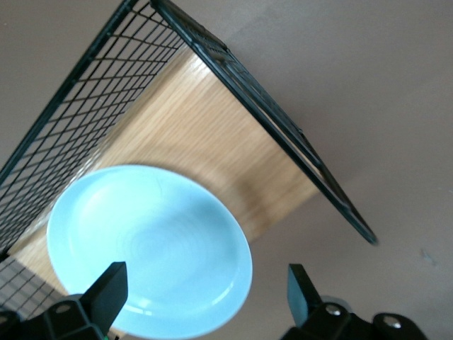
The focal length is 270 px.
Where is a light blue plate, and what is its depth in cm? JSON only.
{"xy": [144, 216], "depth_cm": 24.3}
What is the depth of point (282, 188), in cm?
22.6
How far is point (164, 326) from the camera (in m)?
0.278
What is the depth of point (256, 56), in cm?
33.9
